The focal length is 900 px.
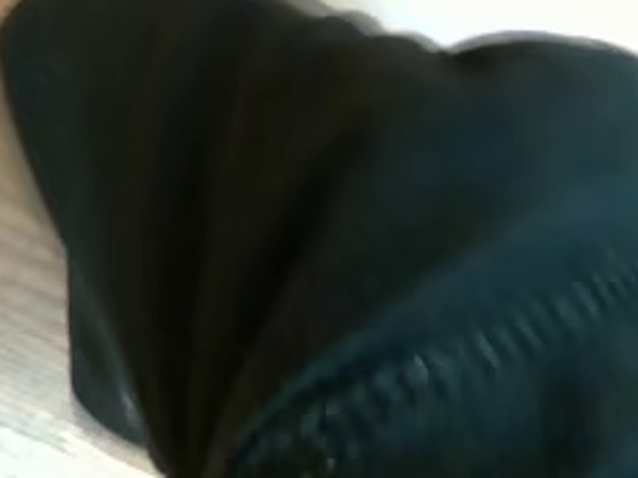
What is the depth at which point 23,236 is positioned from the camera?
10.60 inches

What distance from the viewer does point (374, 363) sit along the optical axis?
0.287ft

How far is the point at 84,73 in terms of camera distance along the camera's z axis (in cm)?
23.2

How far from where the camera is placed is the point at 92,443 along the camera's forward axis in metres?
0.283

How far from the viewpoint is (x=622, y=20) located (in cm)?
28.3

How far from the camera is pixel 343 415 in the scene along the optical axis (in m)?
0.083

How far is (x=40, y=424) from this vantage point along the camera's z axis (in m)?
0.280
